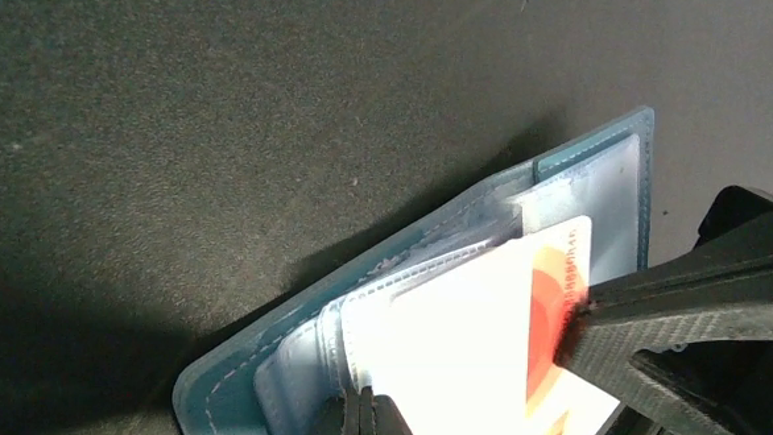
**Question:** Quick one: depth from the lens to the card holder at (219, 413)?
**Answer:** Roughly 3.1 in.

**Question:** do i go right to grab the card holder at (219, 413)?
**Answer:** No.

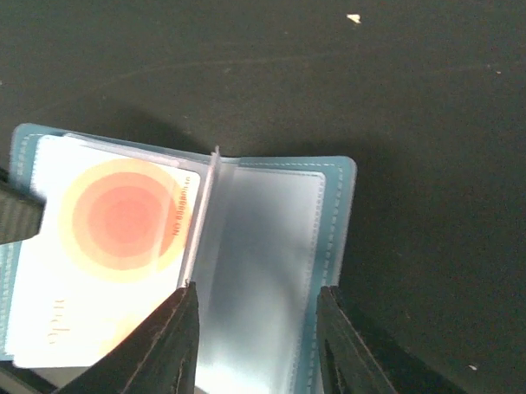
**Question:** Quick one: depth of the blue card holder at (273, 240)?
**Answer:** Roughly 4.6 in.

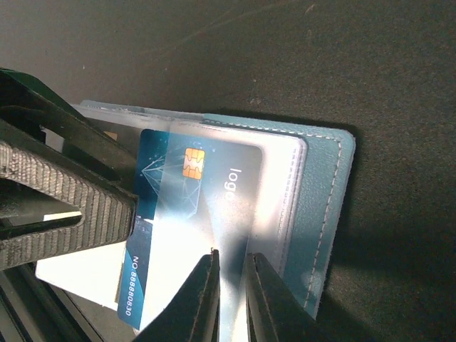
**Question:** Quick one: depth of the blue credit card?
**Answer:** Roughly 4.1 in.

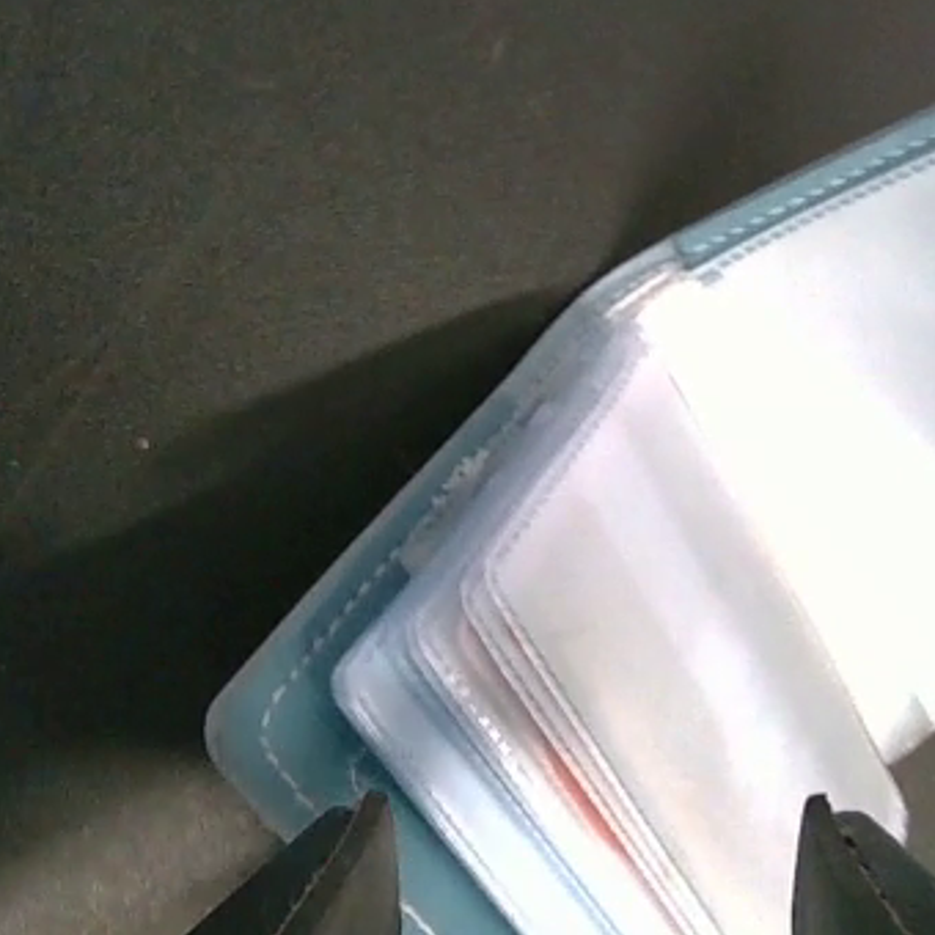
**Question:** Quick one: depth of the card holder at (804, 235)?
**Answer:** Roughly 6.1 in.

